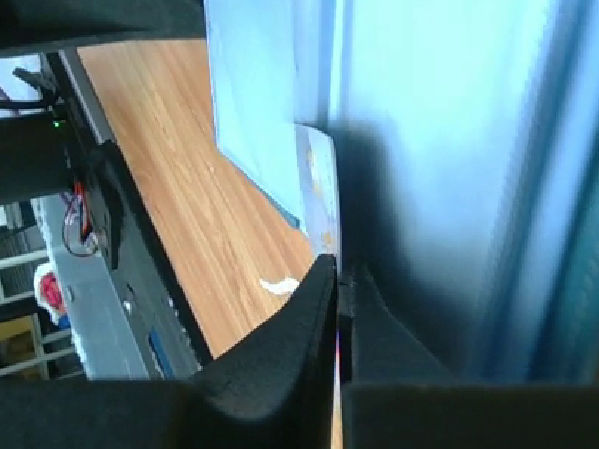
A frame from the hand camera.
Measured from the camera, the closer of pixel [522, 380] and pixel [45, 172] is pixel [522, 380].
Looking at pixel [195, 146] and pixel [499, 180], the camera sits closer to pixel [499, 180].
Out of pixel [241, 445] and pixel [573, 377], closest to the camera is pixel [241, 445].
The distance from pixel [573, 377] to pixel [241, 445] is 7.3 cm.
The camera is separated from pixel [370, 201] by 13.8 cm.
